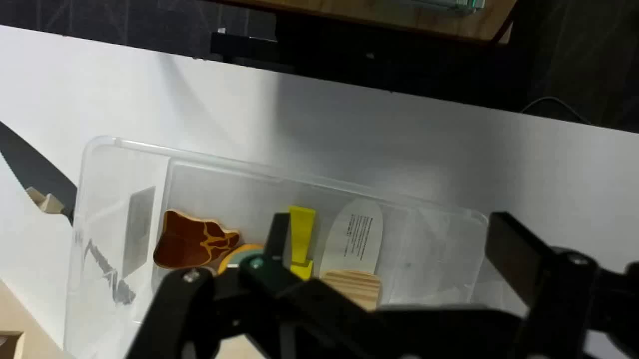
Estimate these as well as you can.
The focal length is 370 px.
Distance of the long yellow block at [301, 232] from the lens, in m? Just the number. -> 0.404
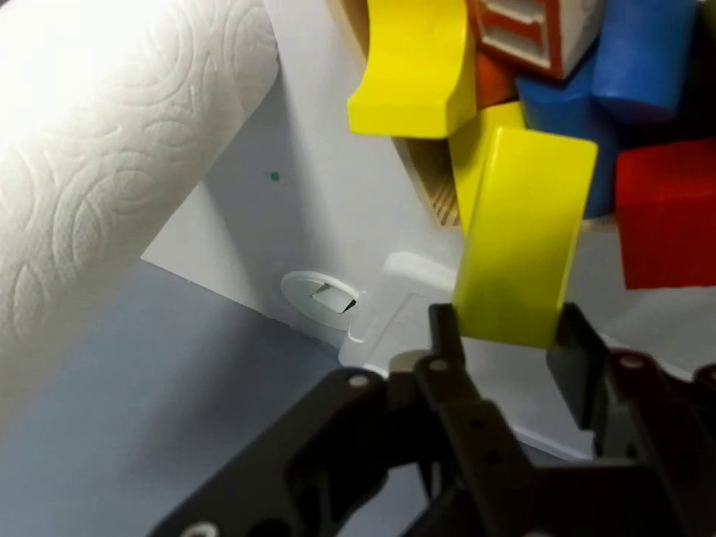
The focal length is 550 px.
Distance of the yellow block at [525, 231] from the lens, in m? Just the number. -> 0.152
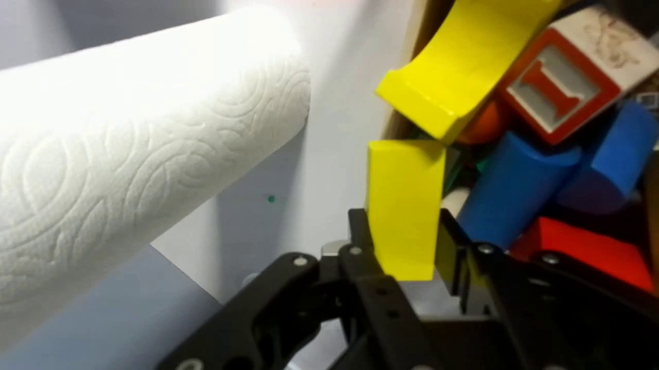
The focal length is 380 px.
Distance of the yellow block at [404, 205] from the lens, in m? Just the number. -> 0.161
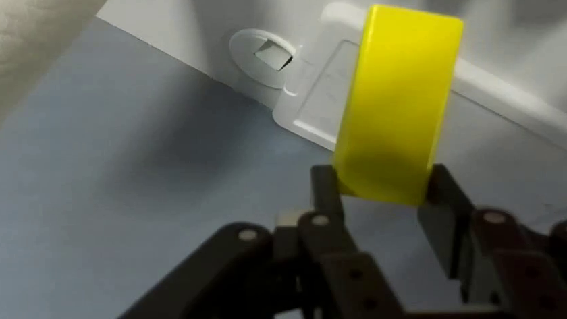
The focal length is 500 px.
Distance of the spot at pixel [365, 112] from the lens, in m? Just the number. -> 0.157
